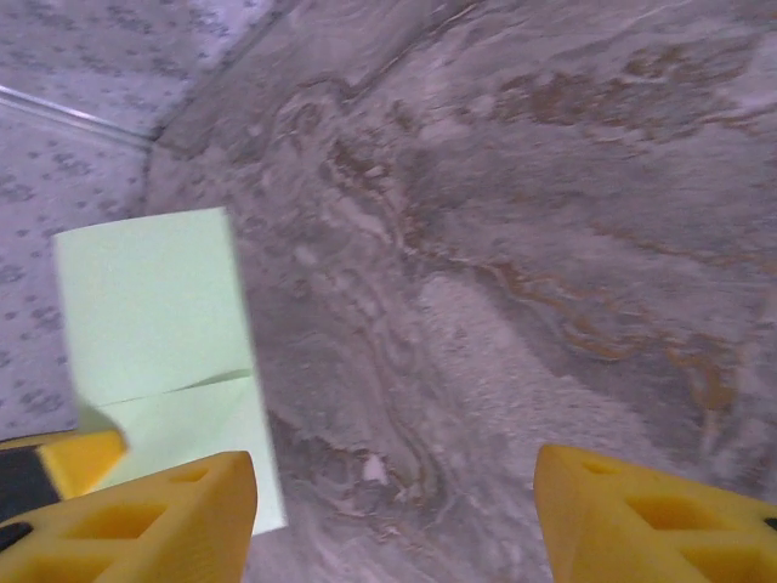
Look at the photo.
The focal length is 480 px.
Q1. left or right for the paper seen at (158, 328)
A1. The answer is left.

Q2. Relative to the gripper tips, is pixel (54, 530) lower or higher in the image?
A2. In the image, pixel (54, 530) appears lower than the gripper tips.

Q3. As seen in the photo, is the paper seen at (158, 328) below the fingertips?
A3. No.

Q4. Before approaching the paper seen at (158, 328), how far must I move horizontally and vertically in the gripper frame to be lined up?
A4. Move the gripper 13.4 cm to the left and 6.3 cm down.

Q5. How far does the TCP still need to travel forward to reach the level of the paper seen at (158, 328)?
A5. Still 16.9 cm.

